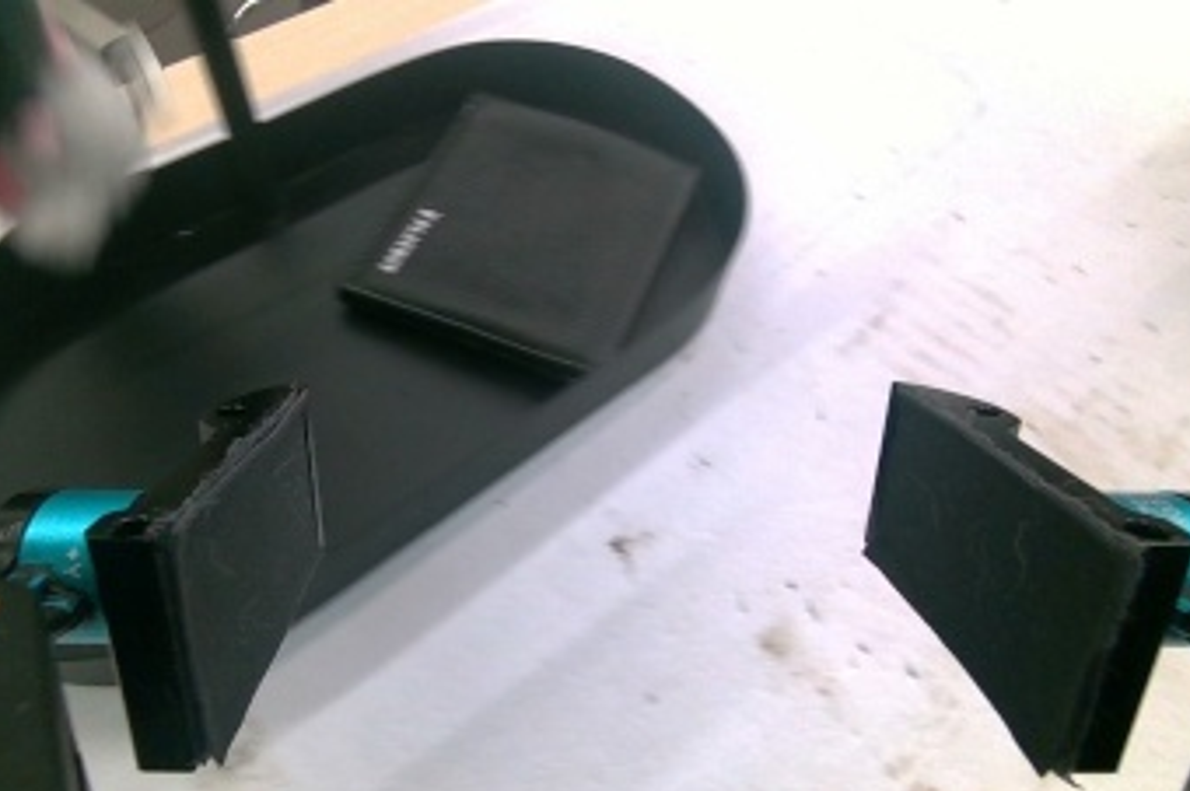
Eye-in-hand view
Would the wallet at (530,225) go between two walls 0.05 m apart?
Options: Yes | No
No

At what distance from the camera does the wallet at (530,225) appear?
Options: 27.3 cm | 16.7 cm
27.3 cm

